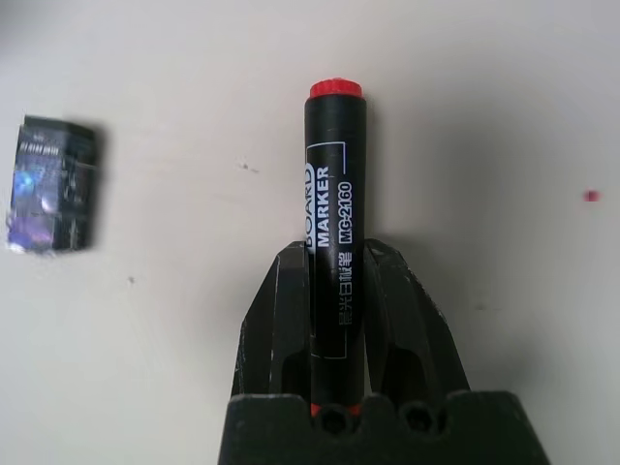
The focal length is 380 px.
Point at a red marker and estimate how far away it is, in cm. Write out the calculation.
Pixel: (334, 184)
Edge pixels: (305, 246), (363, 246)
Apparent span = 363 - 305 = 58 px
True span ~ 1.8 cm
Depth = focal length * true span / apparent span = 380 * 1.8 / 58 = 11.8 cm
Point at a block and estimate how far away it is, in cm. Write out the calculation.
Pixel: (53, 184)
Edge pixels: (45, 252), (63, 121)
Apparent span = sqrt((63 - 45)**2 + (252 - 121)**2) = 132 px
True span ~ 4.2 cm
Depth = focal length * true span / apparent span = 380 * 4.2 / 132 = 12.1 cm
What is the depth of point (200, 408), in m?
0.130
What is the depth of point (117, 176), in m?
0.129
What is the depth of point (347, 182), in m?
0.114
